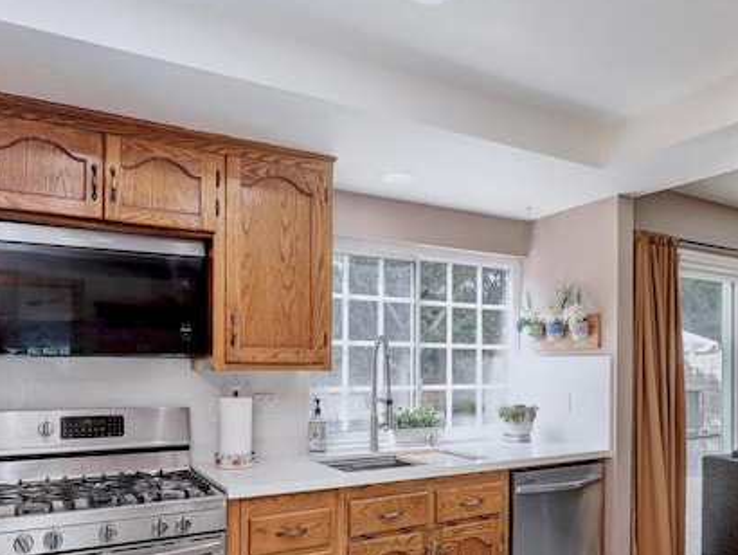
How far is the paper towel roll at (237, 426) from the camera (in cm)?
272.7
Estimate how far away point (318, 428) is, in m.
3.119
